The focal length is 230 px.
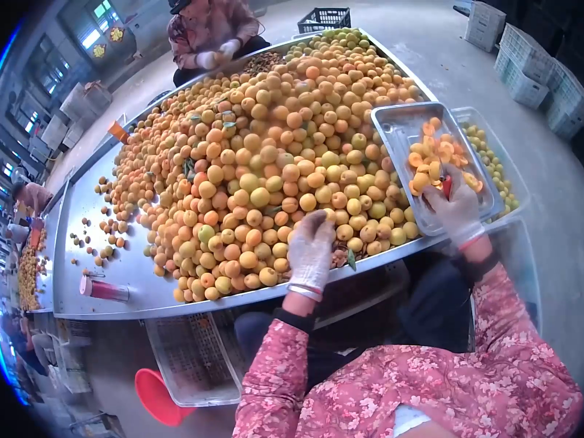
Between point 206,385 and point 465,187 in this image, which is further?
point 206,385

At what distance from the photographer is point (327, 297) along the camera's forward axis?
710mm

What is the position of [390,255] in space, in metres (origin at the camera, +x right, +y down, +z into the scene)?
(0.208, 0.080, 0.439)

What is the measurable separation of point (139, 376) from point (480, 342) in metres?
1.193

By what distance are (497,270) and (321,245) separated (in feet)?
0.963

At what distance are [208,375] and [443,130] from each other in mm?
1365

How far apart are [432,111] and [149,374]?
56.61 inches

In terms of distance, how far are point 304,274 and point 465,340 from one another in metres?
0.420

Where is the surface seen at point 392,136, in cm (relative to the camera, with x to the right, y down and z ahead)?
(25.5, -21.2, 50.9)

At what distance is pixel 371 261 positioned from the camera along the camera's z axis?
447mm

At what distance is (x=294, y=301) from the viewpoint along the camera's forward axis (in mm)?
325

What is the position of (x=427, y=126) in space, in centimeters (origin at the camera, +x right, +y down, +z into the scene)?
(36.3, -25.0, 49.0)

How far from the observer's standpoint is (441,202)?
289 millimetres

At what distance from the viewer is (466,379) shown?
15.5 cm

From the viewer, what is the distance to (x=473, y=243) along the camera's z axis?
0.252 metres

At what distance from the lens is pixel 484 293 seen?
0.245 m

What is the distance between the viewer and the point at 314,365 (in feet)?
2.568

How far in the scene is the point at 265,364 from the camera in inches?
11.13

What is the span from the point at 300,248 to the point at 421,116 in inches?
20.27
